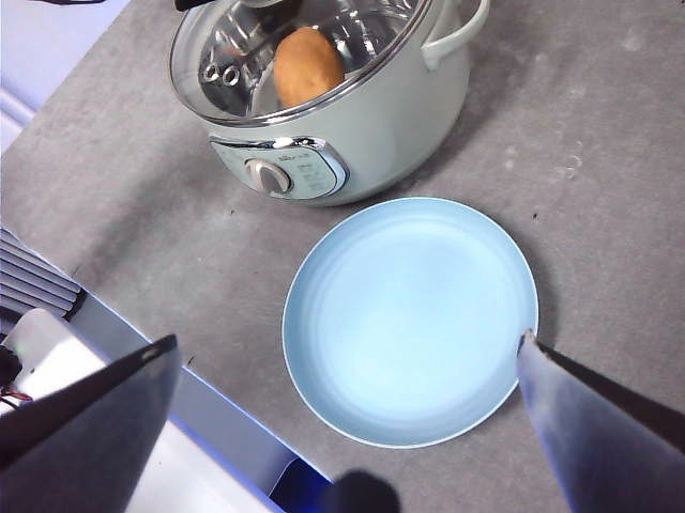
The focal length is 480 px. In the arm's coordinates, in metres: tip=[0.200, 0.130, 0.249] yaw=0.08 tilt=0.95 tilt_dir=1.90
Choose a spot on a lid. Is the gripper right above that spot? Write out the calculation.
Lid: pixel (227, 40)
Going straight down, the gripper lands at: (461, 465)
Offset right in the image ≈ -0.168 m
Offset up in the image ≈ 0.373 m
Image right, in the arm's axes = (cos(yaw), sin(yaw)) = (cos(0.08), sin(0.08)) = (0.997, 0.080)
Image up, in the arm's axes = (-sin(yaw), cos(yaw)) = (-0.080, 0.997)
Move = offset right * image right + offset up * image up = -0.168 * (0.997, 0.080) + 0.373 * (-0.080, 0.997) = (-0.197, 0.358) m
New position = tip + move = (0.200, 0.130) + (-0.197, 0.358) = (0.003, 0.488) m
Length of the move = sqrt((-0.197)^2 + 0.358^2) = 0.409 m
Lined up (within 0.02 m)? 0.409 >= 0.02, so no
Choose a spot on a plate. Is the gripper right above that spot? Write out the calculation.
Plate: pixel (412, 299)
Going straight down, the gripper lands at: (461, 465)
Offset right in the image ≈ -0.024 m
Offset up in the image ≈ 0.123 m
Image right, in the arm's axes = (cos(yaw), sin(yaw)) = (cos(0.08), sin(0.08)) = (0.997, 0.080)
Image up, in the arm's axes = (-sin(yaw), cos(yaw)) = (-0.080, 0.997)
Move = offset right * image right + offset up * image up = -0.024 * (0.997, 0.080) + 0.123 * (-0.080, 0.997) = (-0.034, 0.121) m
New position = tip + move = (0.200, 0.130) + (-0.034, 0.121) = (0.166, 0.251) m
Length of the move = sqrt((-0.034)^2 + 0.121^2) = 0.126 m
Lined up (within 0.02 m)? 0.126 >= 0.02, so no
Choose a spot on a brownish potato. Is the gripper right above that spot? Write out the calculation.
Brownish potato: pixel (307, 68)
Going straight down, the gripper lands at: (461, 465)
Offset right in the image ≈ -0.081 m
Offset up in the image ≈ 0.302 m
Image right, in the arm's axes = (cos(yaw), sin(yaw)) = (cos(0.08), sin(0.08)) = (0.997, 0.080)
Image up, in the arm's axes = (-sin(yaw), cos(yaw)) = (-0.080, 0.997)
Move = offset right * image right + offset up * image up = -0.081 * (0.997, 0.080) + 0.302 * (-0.080, 0.997) = (-0.105, 0.295) m
New position = tip + move = (0.200, 0.130) + (-0.105, 0.295) = (0.095, 0.425) m
Length of the move = sqrt((-0.105)^2 + 0.295^2) = 0.313 m
Lined up (within 0.02 m)? 0.313 >= 0.02, so no
